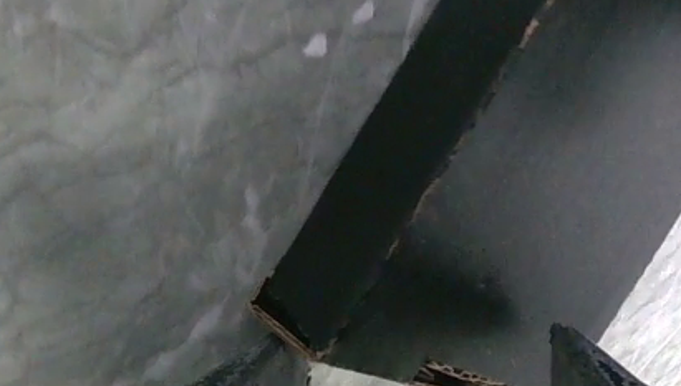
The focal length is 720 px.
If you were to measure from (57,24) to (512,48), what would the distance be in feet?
0.228

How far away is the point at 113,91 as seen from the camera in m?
0.116

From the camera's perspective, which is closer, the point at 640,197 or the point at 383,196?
the point at 383,196

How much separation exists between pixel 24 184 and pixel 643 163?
12.2 centimetres

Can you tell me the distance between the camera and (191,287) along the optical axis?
5.35 inches

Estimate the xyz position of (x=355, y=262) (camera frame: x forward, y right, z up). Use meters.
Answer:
(0.130, 0.003, -0.013)

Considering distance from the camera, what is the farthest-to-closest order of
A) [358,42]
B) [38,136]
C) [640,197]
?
[640,197], [358,42], [38,136]

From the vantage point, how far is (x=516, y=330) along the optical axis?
0.154 m

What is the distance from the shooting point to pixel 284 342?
132 mm

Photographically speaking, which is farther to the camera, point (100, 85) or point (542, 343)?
point (542, 343)

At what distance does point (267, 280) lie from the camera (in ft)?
0.472

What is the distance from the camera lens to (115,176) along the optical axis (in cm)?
12.1

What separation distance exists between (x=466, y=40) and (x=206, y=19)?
45 mm

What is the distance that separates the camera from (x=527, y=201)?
138 millimetres

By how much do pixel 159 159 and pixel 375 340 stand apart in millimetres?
49

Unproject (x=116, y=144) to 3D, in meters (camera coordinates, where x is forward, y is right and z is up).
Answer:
(0.119, -0.034, 0.007)

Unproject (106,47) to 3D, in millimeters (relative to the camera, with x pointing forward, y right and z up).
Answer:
(113, -33, 21)

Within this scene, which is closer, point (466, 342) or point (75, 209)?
point (75, 209)

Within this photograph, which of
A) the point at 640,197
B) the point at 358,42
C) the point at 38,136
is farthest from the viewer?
the point at 640,197

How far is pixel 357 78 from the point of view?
0.136m

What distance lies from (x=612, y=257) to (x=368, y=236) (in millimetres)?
70

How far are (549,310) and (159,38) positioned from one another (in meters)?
0.099

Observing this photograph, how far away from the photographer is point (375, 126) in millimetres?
138
